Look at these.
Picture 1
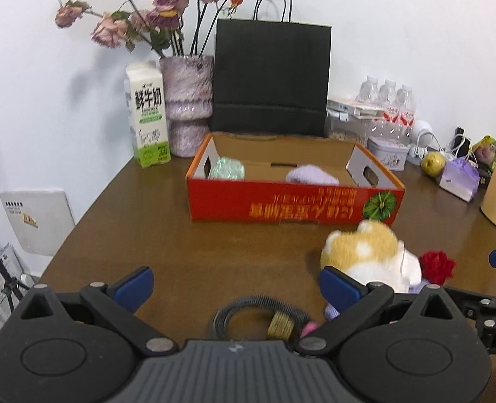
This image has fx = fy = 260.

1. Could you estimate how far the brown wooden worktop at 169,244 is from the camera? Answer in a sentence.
It's 0.334 meters away.
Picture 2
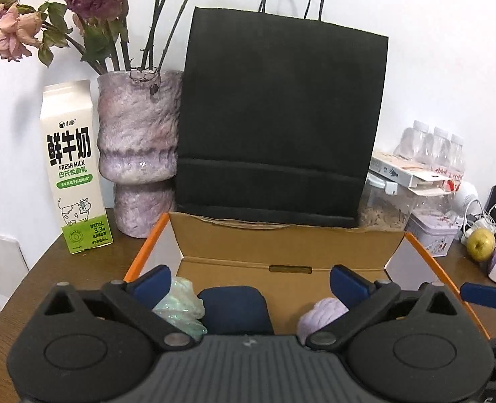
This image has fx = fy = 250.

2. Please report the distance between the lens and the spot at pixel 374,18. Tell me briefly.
Somewhere near 0.311 meters.
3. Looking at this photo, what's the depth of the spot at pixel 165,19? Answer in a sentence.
The spot at pixel 165,19 sits about 0.314 meters away.
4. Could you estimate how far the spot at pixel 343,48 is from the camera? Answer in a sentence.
The depth is 0.247 meters.
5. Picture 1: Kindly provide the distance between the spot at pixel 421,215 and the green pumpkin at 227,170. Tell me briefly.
Somewhere around 0.372 meters.
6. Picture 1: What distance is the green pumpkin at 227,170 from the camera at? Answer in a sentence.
That's 0.423 meters.
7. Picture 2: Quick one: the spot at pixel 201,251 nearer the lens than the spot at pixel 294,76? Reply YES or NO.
NO
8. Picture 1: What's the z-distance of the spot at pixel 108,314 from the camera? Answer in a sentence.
I'd estimate 0.068 meters.
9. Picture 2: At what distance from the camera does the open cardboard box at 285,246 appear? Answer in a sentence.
It's 0.307 meters away.
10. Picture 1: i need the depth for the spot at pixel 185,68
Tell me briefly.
Somewhere near 0.488 meters.
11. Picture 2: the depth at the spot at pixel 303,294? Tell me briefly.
0.282 meters or so.
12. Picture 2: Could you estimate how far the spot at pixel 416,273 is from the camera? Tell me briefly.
Maybe 0.257 meters.
